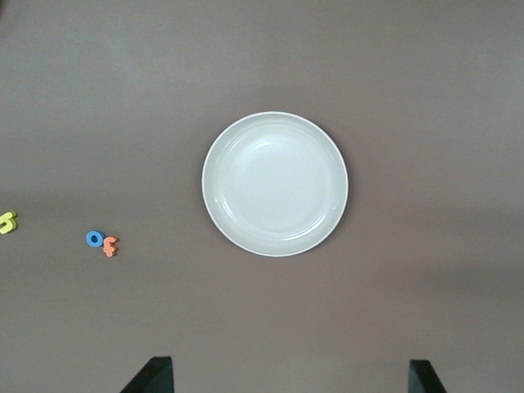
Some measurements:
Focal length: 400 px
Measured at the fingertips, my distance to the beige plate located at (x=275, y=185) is 42.0 cm.
